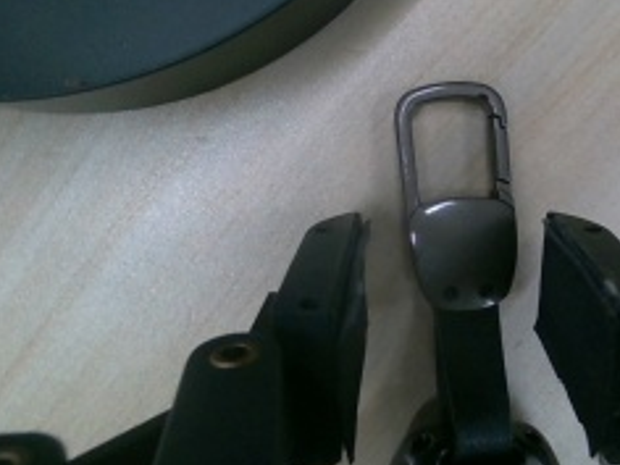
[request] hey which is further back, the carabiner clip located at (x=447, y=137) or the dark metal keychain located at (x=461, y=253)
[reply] carabiner clip
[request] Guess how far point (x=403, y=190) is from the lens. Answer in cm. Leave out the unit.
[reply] 11.0
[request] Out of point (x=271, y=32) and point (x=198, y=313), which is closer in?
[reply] point (x=271, y=32)
